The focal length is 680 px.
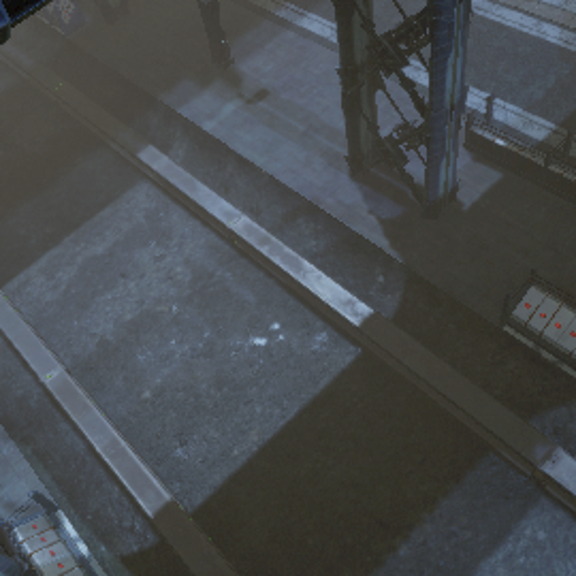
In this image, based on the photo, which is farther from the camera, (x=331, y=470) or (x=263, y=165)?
(x=263, y=165)

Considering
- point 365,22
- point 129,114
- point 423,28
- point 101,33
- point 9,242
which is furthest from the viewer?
point 101,33

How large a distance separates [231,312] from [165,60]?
10324mm

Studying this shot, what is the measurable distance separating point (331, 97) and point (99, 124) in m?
7.92

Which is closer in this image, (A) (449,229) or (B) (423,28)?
(B) (423,28)

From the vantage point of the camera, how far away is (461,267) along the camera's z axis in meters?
17.2

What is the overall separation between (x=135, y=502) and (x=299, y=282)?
6.86 meters

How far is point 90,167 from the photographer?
22.7m

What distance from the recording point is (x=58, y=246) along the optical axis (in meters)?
20.9

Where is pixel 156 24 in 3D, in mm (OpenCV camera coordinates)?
(-4988, -9828, 24869)

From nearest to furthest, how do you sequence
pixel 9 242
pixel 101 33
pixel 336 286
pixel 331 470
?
1. pixel 331 470
2. pixel 336 286
3. pixel 9 242
4. pixel 101 33

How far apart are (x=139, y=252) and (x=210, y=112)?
17.1 ft

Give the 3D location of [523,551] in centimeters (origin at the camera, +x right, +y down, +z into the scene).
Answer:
(469, 535, 1459)

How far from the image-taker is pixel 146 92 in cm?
2292

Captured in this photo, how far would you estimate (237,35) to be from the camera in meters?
23.8

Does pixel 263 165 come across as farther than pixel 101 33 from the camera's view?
No

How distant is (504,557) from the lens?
47.7ft

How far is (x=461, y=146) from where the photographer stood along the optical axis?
1946 cm

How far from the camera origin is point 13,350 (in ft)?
61.9

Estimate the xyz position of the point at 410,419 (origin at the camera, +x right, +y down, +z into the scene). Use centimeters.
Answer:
(276, 304, 1642)

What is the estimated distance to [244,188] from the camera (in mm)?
20655

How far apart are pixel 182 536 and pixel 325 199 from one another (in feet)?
31.3

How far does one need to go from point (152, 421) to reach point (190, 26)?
48.6 ft
